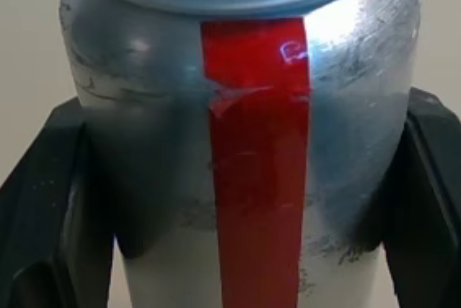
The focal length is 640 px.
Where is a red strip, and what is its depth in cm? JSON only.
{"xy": [254, 61], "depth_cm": 7.8}
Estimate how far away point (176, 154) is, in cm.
8.4
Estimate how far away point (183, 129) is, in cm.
8.2
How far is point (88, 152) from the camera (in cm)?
9.7
